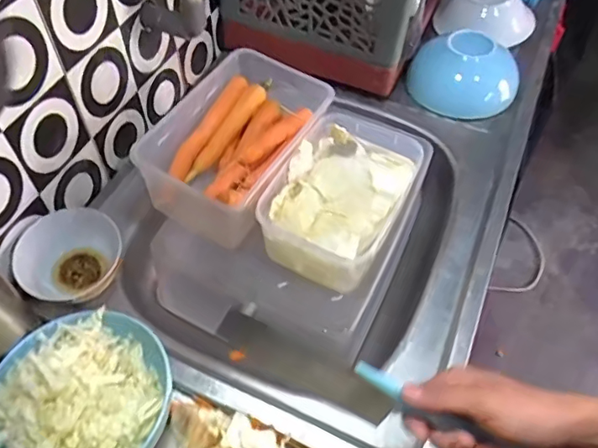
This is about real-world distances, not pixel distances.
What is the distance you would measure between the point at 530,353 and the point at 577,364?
0.442ft

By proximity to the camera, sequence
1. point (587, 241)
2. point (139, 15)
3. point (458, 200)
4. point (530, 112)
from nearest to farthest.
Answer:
point (139, 15) < point (458, 200) < point (530, 112) < point (587, 241)

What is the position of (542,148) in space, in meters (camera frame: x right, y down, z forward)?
(0.755, -0.233, 1.666)

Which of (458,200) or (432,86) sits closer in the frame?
(458,200)

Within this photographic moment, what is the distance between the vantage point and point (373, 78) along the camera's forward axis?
785mm

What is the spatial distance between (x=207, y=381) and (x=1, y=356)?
0.669ft

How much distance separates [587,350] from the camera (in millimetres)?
1462

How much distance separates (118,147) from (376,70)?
1.253 feet

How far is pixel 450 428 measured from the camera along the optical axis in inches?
15.50

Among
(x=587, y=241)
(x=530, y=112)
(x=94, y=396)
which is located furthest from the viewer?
(x=587, y=241)

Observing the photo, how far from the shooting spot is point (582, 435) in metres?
0.368

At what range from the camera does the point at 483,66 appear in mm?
793

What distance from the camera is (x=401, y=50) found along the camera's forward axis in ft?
2.512

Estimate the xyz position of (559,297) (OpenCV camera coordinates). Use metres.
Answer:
(0.745, 0.210, 1.538)

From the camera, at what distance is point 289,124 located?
2.136 feet

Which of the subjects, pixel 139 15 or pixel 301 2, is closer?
pixel 139 15

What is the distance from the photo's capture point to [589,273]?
1589 millimetres

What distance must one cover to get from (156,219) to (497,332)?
3.556 ft

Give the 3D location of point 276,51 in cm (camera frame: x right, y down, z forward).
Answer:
(-3.4, -26.1, 79.7)

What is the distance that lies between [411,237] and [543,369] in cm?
97.6

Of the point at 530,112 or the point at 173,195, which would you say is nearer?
the point at 173,195

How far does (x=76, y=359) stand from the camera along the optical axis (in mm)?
500

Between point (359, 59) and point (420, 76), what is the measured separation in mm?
127
